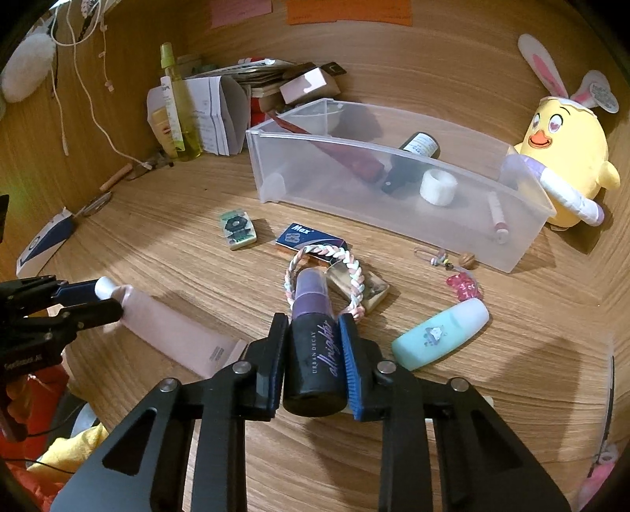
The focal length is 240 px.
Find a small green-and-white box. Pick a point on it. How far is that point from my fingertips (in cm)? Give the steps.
Where the fingertips would meet: pixel (312, 328), depth ≈ 12.9 cm
Small green-and-white box: pixel (238, 229), depth ≈ 19.7 cm
Ahead = object depth − fingertip depth = 19.7 − 12.9 = 6.8 cm
Right of the fingertips ≈ -6.2 cm
Down from the fingertips ≈ -6.4 cm
Total distance = √(ahead² + right² + down²) = √(6.8² + (-6.2)² + (-6.4)²) = 11.2 cm
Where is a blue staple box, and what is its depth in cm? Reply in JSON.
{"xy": [306, 238], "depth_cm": 19.2}
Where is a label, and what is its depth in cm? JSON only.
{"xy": [423, 143], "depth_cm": 22.5}
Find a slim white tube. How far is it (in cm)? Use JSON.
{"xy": [497, 217], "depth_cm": 13.8}
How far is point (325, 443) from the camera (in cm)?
9.8
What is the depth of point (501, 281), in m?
0.159
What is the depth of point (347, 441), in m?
0.098
